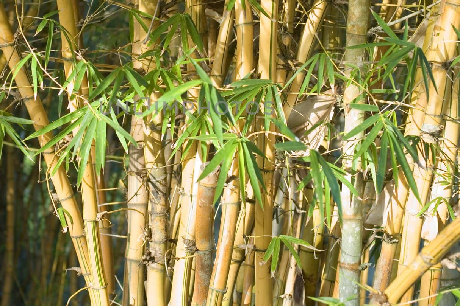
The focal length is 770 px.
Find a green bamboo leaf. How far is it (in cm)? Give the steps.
Position in the image: (402, 164)
Edge pixels: (388, 132), (420, 201)
Apparent size = sqrt((420 - 388)^2 + (201 - 132)^2) = 76 px
True size ≈ 26.0 cm
Depth = focal length * true size / apparent size = 770 * 26.0 / 76 = 263.4 cm
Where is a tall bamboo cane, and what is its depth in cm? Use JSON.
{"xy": [266, 138], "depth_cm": 313.8}
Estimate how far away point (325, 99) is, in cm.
314.6
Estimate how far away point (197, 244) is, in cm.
318.2
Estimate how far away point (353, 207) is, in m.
2.93
